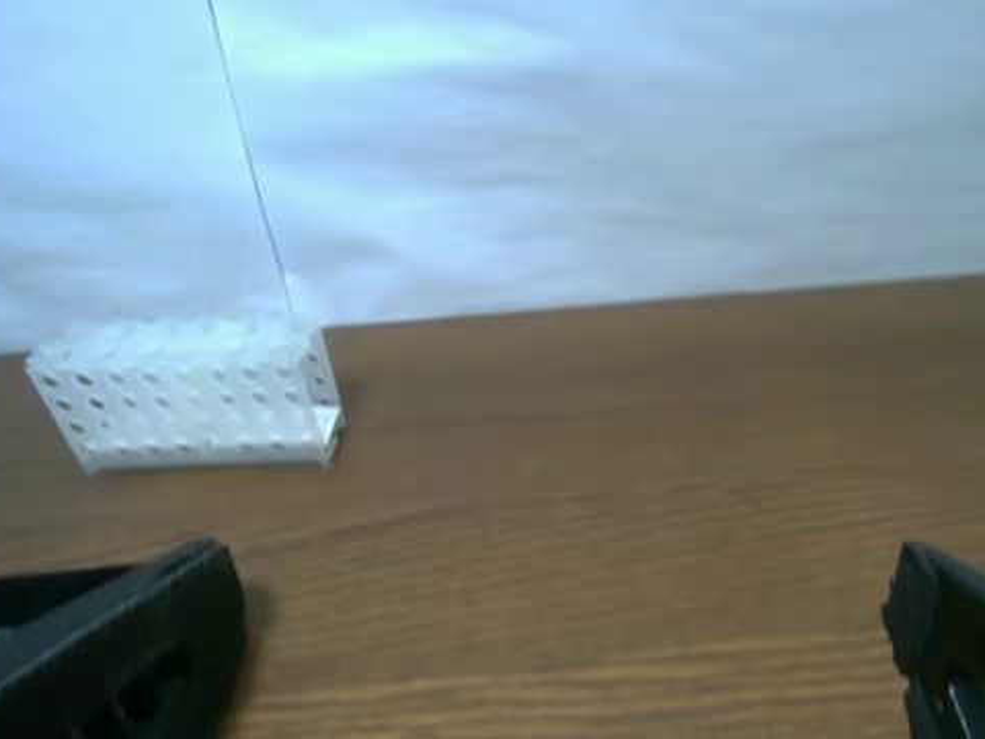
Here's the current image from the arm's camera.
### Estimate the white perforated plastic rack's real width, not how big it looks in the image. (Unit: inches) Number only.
4.0

